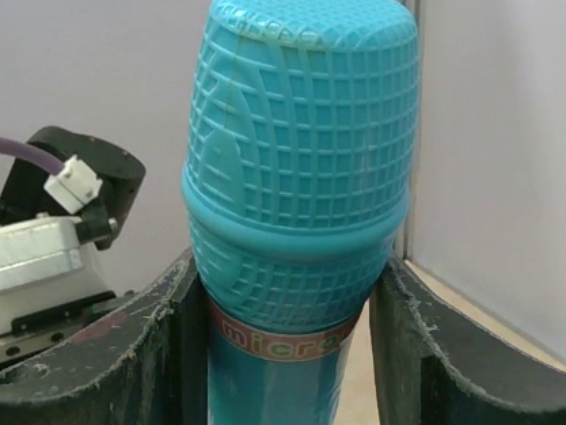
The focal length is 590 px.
For the log: distance between pixel (284, 144) and pixel (467, 269) (mm)?
852
For the log: distance between pixel (444, 34) and pixel (177, 163) (mm)?
429
For the log: distance between pixel (481, 216) and pixel (186, 364) (mm)?
791
Is it more than 70 mm from the camera to pixel (186, 364)?
yes
Compare the depth of pixel (177, 163) and pixel (284, 144). Which is farther?
pixel (177, 163)
With pixel (269, 102) as zero, what's the depth of pixel (444, 34) (mm)?
748
pixel (467, 269) further than 2100 mm from cam
no
What depth would a depth sensor at the camera report for pixel (481, 216) (mm)?
842
